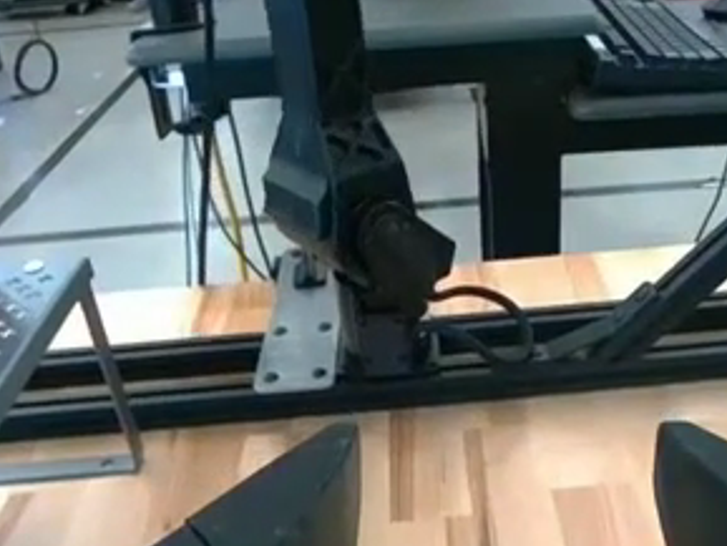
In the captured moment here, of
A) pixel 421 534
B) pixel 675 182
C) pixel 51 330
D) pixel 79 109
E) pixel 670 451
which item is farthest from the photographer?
pixel 79 109

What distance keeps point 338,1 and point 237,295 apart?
273 millimetres

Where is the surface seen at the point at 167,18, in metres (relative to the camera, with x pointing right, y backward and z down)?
(-0.192, -0.841, -0.252)

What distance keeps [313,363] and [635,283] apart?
24.9cm

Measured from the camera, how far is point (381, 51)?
77.3cm

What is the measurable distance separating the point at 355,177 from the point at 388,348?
109mm

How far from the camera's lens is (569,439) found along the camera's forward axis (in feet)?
1.50

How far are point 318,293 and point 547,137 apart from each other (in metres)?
0.34

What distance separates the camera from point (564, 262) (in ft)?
2.06

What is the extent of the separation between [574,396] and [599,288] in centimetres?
12.6

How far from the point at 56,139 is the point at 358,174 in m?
3.59

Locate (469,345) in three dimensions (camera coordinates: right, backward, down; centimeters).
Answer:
(6.7, -50.7, 4.6)

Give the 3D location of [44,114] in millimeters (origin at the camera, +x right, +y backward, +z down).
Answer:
(-1515, -4083, -754)

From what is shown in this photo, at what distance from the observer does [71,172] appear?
11.124 ft

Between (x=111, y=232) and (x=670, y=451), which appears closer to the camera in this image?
(x=670, y=451)

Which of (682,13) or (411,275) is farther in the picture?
(682,13)

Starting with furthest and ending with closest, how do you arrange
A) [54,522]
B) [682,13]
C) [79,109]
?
1. [79,109]
2. [682,13]
3. [54,522]

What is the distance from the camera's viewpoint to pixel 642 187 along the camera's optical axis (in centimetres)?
263.1

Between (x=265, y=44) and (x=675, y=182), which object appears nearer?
(x=265, y=44)

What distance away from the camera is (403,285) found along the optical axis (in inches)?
18.28

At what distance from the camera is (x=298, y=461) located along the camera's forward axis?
9.1 centimetres

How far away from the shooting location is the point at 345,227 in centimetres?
45.2

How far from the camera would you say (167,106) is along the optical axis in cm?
86.6
